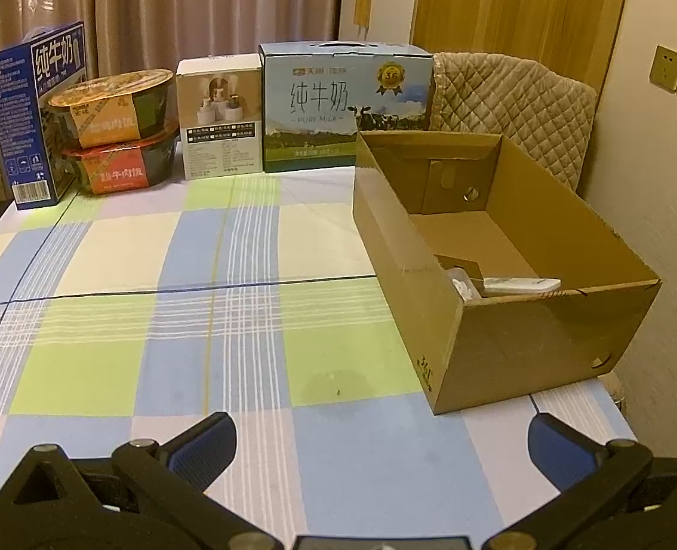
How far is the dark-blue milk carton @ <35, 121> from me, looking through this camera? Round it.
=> approximately 54 centimetres
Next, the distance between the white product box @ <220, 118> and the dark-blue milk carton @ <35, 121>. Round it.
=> approximately 30 centimetres
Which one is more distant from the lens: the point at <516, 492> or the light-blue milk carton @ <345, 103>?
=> the light-blue milk carton @ <345, 103>
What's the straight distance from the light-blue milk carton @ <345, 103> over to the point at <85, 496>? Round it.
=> approximately 68 centimetres
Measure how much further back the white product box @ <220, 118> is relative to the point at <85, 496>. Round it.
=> approximately 58 centimetres
